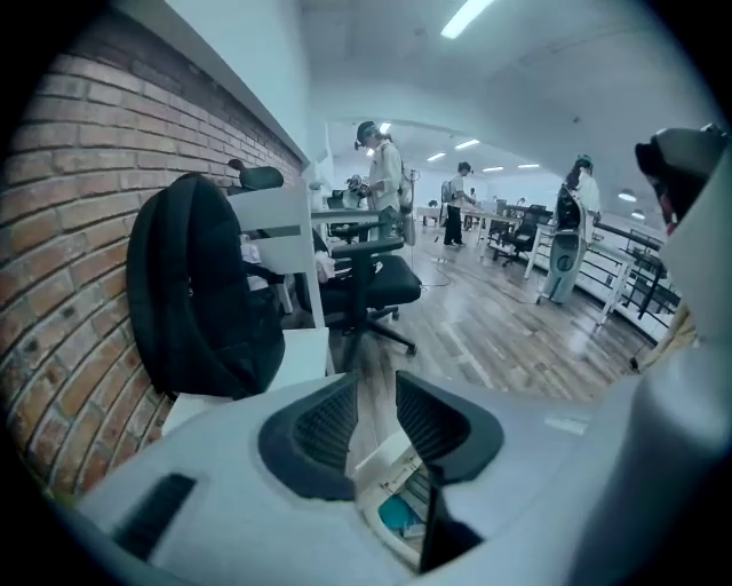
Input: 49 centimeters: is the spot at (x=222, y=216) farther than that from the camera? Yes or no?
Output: no
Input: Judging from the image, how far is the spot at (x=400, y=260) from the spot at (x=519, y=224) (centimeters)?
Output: 286
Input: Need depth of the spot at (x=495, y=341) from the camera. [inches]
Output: 38
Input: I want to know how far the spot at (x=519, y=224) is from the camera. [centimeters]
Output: 229
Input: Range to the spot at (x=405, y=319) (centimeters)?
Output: 123
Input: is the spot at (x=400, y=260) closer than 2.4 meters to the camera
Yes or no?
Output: yes
